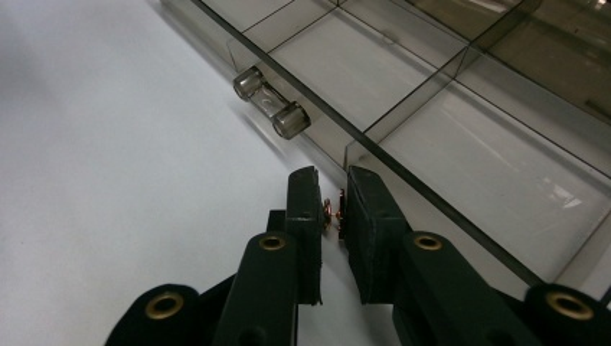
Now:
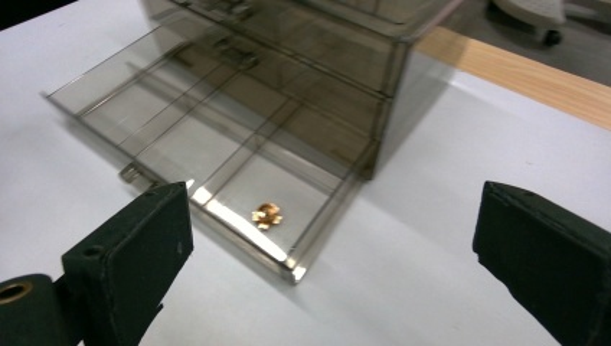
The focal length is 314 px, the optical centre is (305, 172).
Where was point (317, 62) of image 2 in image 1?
out of view
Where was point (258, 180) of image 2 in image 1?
[453, 133]
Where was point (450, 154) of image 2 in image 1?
out of view
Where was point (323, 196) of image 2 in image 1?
[582, 183]
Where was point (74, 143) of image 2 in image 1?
[167, 32]
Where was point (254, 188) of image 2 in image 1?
[446, 144]
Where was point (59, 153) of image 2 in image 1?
[148, 44]
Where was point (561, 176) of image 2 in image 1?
out of view
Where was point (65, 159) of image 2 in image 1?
[154, 52]
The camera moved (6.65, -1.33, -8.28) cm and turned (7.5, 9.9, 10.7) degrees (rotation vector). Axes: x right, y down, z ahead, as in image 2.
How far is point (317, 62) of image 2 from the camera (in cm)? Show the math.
Same point in image 1: out of view, so can't triangulate
Estimated depth ≈ 17.5 cm
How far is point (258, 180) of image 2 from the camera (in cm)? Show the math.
Same point in image 1: (453, 133)
Lens distortion: small
With the camera's turn undone = (453, 133) rotated by (-7.5, -9.9, -10.7) degrees = (385, 155)
Parallax in x = 385 - 258 = 127 px
Pixels from centre = 385 - 305 = 80 px
Depth = (focal length * move right - pixels from centre * move ahead) / parallax = (314 * 6.65 - 80 * (-8.28)) / 127 = (2088.1 - (-662.4)) / 127 = 2750.5 / 127 = 21.7 cm
